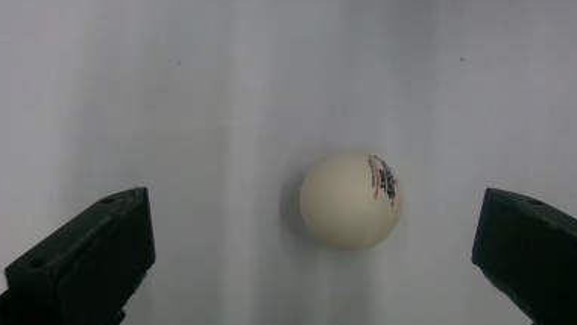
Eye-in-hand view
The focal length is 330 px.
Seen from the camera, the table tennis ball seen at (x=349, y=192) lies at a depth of 11.8 cm.
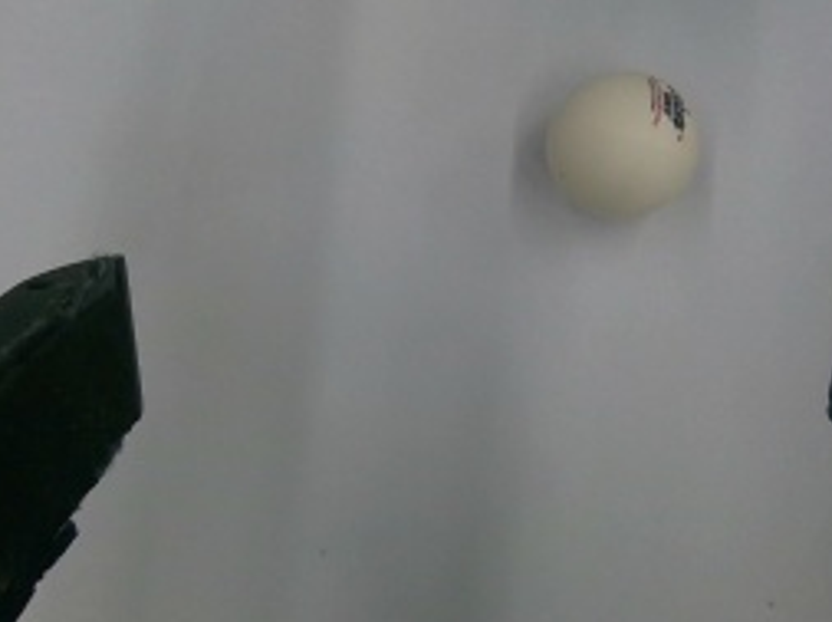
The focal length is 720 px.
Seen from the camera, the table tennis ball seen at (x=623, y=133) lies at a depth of 18.1 cm.
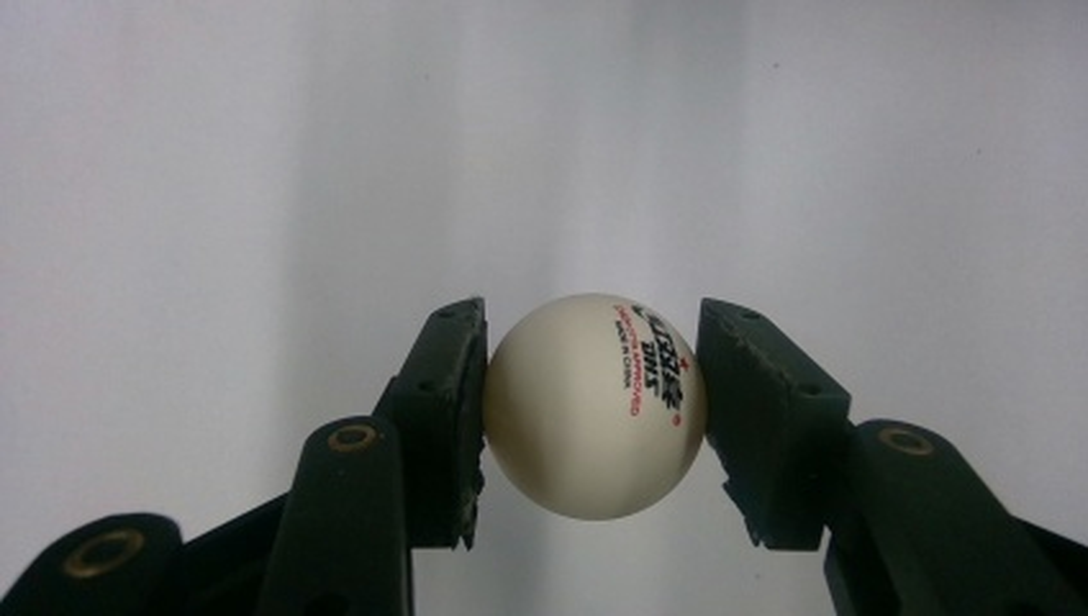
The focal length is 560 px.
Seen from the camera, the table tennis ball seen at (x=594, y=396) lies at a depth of 7.5 cm.
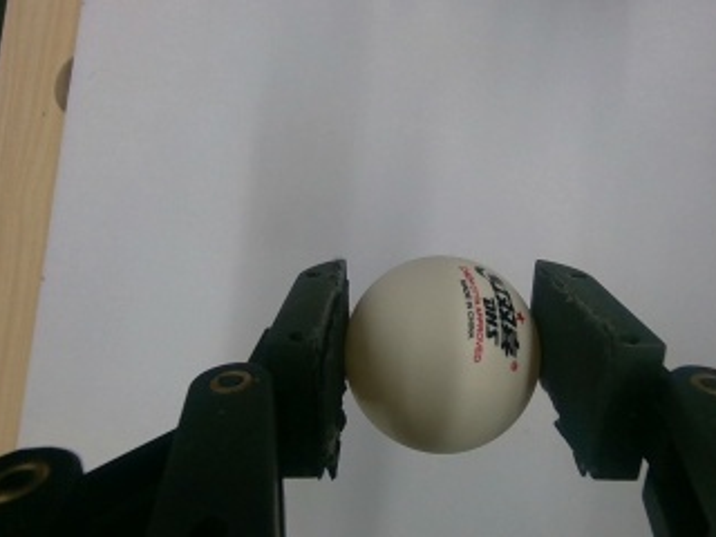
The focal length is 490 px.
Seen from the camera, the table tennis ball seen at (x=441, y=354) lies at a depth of 7.4 cm.
